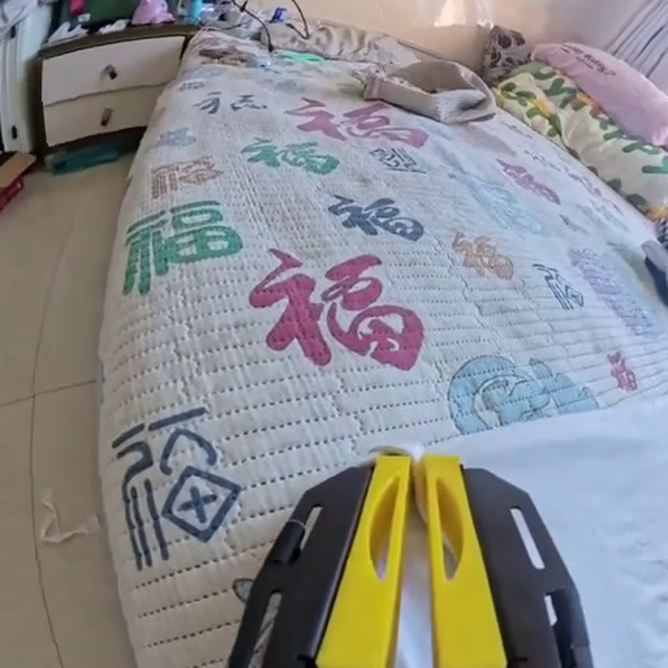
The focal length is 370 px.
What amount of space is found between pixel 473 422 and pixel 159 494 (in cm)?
18.6

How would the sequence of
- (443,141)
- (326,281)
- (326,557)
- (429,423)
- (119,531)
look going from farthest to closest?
(443,141)
(326,281)
(429,423)
(119,531)
(326,557)

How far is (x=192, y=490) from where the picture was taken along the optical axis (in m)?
0.156

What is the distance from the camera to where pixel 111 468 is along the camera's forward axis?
6.92 inches

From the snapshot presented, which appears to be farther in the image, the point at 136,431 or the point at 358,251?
the point at 358,251

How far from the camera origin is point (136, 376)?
201 millimetres

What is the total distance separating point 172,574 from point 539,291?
378 mm

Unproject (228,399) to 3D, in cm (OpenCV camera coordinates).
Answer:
(-5.6, 3.2, 19.0)

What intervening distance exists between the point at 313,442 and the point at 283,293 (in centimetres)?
10.9

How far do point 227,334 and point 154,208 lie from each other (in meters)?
0.183

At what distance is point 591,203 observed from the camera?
2.185ft

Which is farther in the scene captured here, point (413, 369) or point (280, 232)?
point (280, 232)

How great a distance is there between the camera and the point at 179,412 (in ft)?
0.602

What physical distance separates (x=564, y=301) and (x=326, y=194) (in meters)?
0.264

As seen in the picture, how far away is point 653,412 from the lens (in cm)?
27.0

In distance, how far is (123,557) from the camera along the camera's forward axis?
0.144 meters

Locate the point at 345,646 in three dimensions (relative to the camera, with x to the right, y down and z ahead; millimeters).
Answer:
(-1, 56, 51)

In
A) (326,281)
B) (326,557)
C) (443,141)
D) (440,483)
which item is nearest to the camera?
(326,557)

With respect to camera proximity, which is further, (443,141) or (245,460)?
(443,141)

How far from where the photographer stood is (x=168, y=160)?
1.284 feet

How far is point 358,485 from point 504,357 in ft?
0.687

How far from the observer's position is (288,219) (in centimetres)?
31.8

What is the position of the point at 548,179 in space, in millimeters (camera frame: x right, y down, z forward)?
(416, -355, 667)
